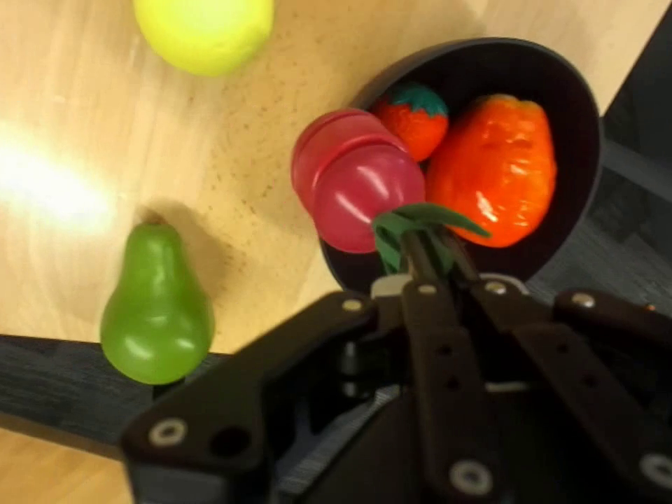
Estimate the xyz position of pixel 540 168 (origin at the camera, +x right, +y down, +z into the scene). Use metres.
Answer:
(0.112, -0.046, 0.276)

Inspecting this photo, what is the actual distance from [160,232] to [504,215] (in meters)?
0.195

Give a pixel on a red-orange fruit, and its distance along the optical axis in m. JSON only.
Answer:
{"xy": [493, 174], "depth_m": 0.278}

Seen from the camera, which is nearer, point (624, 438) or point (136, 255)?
point (624, 438)

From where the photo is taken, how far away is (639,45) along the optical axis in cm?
32.8

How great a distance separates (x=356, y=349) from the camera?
114mm

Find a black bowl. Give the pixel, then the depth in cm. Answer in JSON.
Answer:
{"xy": [578, 133], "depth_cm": 29.3}

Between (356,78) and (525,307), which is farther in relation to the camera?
(356,78)

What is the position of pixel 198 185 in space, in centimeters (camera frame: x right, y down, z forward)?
(-8.2, -4.0, 30.8)

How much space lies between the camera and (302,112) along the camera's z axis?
0.301 m

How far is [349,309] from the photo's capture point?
4.66 inches

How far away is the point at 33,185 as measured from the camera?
0.285 metres

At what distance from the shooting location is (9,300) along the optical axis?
317 mm

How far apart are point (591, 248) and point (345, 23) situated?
63.07 inches

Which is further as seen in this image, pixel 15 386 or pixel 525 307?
pixel 15 386

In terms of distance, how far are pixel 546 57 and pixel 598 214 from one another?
1517 mm

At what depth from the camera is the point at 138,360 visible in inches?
11.41

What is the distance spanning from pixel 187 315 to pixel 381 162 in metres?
0.160

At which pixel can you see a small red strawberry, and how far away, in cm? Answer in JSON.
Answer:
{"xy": [421, 133], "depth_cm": 27.9}

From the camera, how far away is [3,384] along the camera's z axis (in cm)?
138.3
